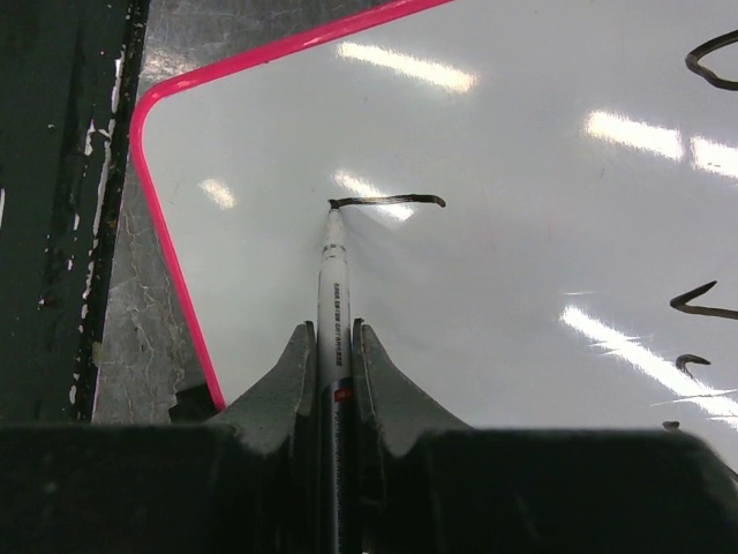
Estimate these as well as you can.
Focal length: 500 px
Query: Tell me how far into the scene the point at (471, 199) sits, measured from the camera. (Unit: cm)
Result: 17.5 cm
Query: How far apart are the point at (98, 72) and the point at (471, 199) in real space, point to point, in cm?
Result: 17.2 cm
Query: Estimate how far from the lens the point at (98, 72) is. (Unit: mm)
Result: 214 mm
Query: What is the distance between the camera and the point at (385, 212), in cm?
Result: 18.4 cm
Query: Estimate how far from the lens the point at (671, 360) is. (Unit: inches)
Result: 6.9 in
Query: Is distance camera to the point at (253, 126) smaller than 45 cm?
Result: yes
